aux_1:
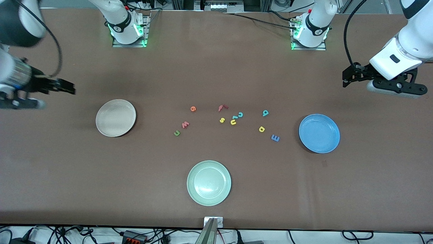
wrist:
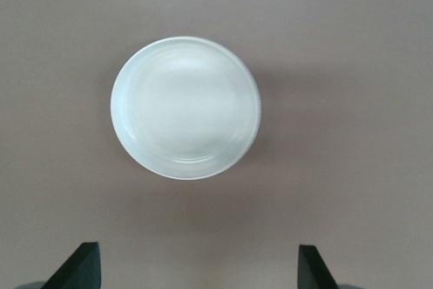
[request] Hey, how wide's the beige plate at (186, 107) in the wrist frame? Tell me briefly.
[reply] Maybe 20.2 centimetres.
